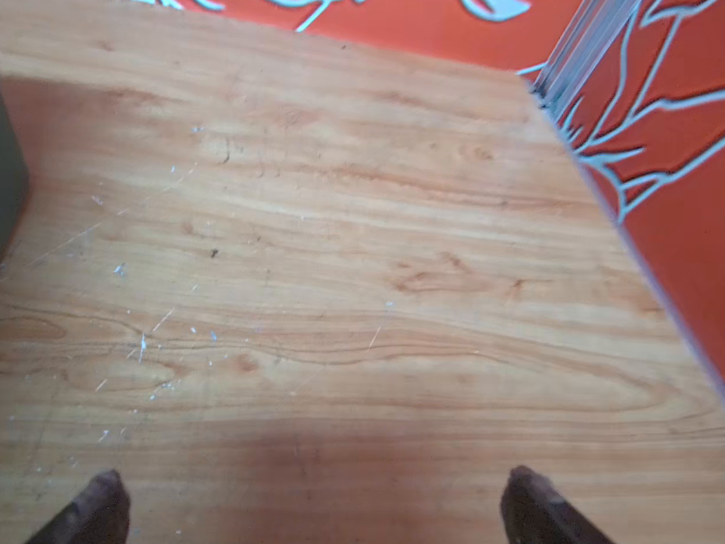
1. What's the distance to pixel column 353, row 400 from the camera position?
7.1 inches
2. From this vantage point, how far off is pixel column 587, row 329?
9.7 inches
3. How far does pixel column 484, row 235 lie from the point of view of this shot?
10.8 inches
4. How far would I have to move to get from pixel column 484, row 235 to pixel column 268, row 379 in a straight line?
6.8 inches
